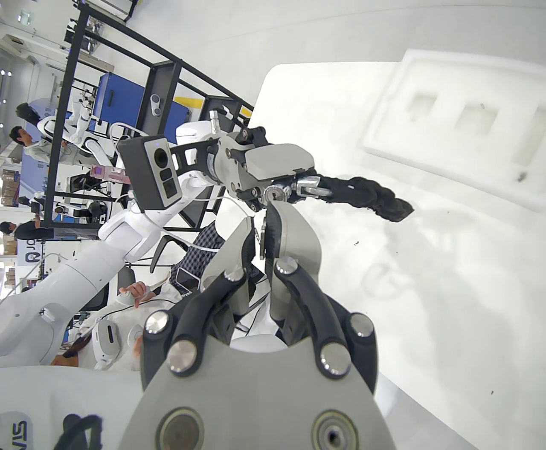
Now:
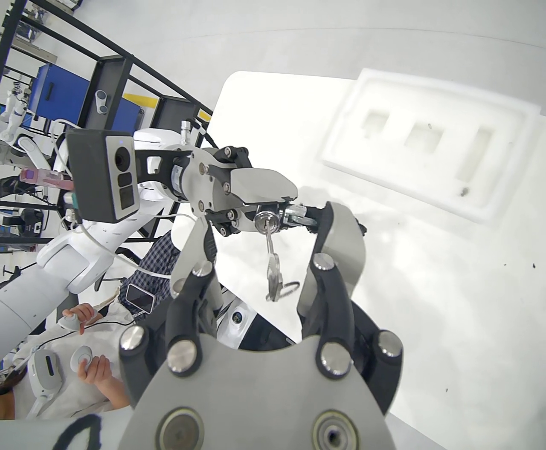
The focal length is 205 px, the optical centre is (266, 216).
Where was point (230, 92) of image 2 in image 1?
[271, 86]
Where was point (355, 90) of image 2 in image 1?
[399, 73]
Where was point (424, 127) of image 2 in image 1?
[477, 108]
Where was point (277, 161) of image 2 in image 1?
[316, 150]
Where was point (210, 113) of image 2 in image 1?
[251, 109]
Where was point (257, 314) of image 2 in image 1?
hidden
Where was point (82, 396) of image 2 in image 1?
[136, 363]
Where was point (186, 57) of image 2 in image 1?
[228, 58]
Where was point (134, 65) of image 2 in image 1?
[183, 69]
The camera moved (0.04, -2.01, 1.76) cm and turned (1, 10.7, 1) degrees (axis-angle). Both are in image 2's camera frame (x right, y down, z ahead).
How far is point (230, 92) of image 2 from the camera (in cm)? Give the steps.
Match in image 1: (271, 86)
Lens distortion: small
With the camera's turn undone = (271, 86) rotated by (-1, -10.7, -1) degrees = (230, 89)
Disparity in y = 89 - 92 = -3 px, too small to triangulate
Depth by eye ≈ 62.5 cm
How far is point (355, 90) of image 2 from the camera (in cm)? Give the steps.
Match in image 1: (399, 73)
Lens distortion: too large to triangulate
Depth by eye ≈ 40.4 cm
